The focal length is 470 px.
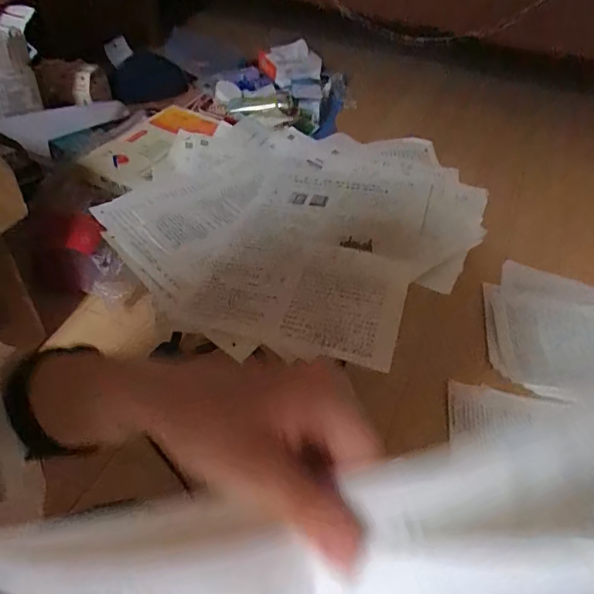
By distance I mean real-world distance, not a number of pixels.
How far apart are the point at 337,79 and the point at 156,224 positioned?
104.4 centimetres

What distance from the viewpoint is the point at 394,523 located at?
165 mm

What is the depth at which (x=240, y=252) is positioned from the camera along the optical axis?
18.76 inches

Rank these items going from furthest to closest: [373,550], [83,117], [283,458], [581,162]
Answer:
[581,162] → [83,117] → [283,458] → [373,550]

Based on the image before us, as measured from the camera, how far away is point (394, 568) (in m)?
0.164

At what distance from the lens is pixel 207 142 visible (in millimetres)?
609

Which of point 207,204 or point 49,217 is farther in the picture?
point 49,217

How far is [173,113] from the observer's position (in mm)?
823

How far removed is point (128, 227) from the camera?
0.484m

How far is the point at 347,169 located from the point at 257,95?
56.6 centimetres

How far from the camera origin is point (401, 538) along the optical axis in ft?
0.538

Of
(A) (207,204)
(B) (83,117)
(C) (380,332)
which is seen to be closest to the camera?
(C) (380,332)

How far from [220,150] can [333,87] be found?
34.23 inches

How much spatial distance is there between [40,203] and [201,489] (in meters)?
0.677

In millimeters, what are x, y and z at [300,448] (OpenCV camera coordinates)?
(1, 60, 186)

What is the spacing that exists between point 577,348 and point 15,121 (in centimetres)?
106.9

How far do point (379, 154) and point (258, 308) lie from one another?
0.989 ft

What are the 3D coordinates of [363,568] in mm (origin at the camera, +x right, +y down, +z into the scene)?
(23, 96, 166)

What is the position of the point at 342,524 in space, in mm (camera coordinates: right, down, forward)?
(16, 82, 170)

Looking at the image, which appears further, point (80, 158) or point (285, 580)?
point (80, 158)

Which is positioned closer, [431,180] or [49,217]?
[431,180]

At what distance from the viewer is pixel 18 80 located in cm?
89.2

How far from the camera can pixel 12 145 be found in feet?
1.858
